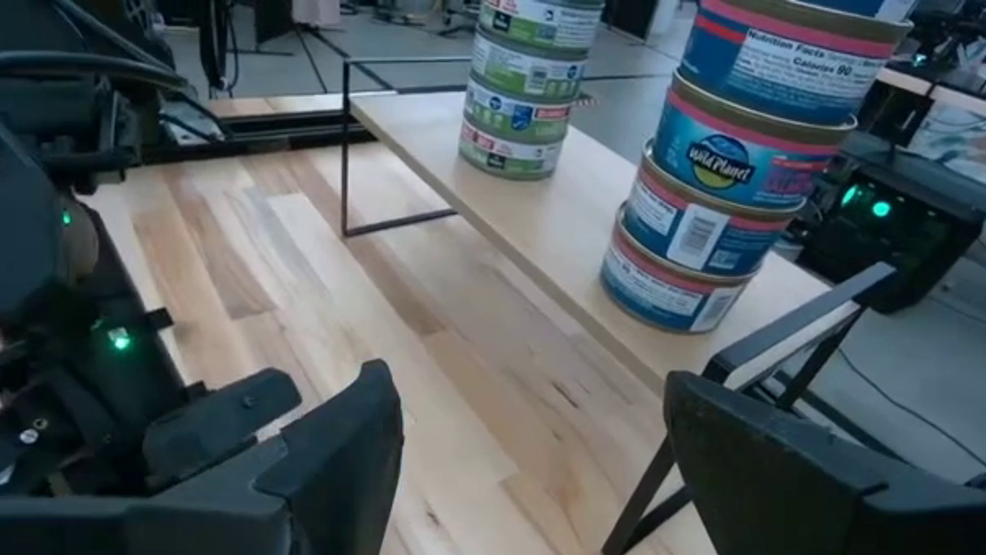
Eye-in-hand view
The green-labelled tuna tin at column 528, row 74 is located 0.309 m from the end effector's fingertips.
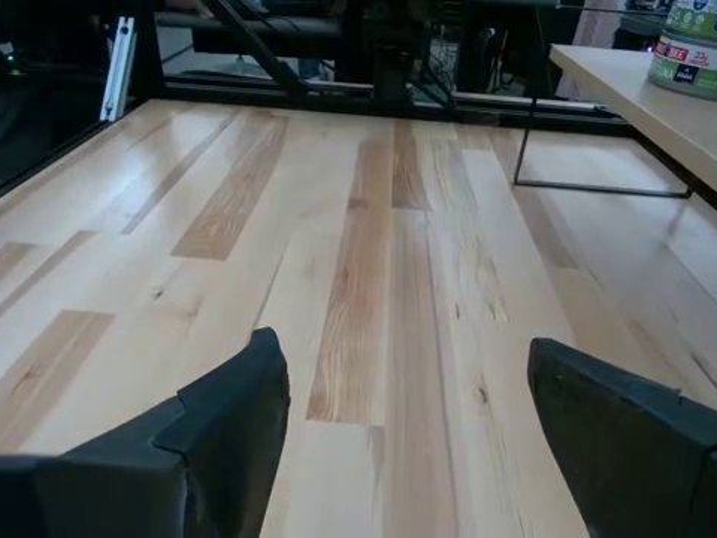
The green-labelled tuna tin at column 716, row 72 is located 0.337 m from the end effector's fingertips.
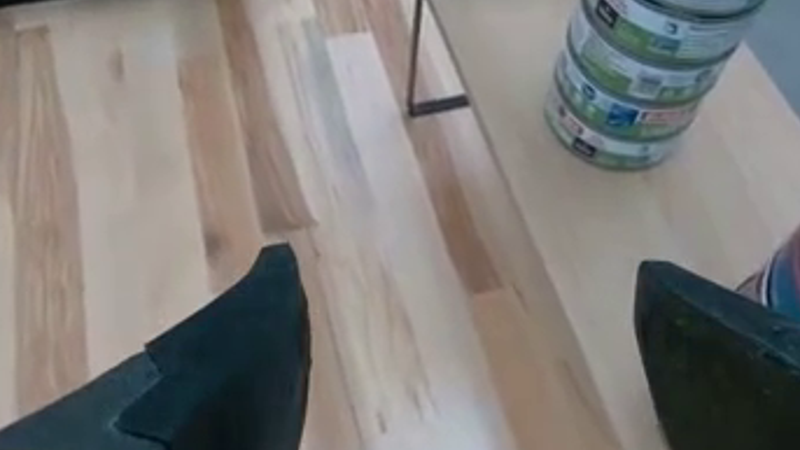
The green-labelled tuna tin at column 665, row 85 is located 0.298 m from the end effector's fingertips.
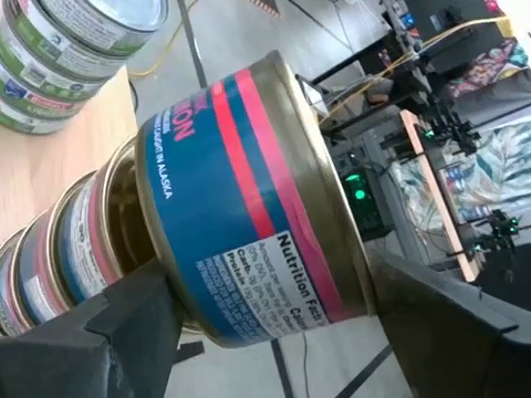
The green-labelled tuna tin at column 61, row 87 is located 0.235 m from the end effector's fingertips.
